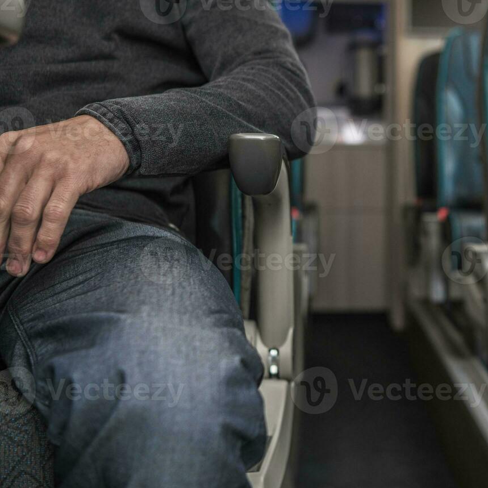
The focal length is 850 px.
Prompt: Depth to the ribbed cuff, please.
Response: approximately 822 millimeters

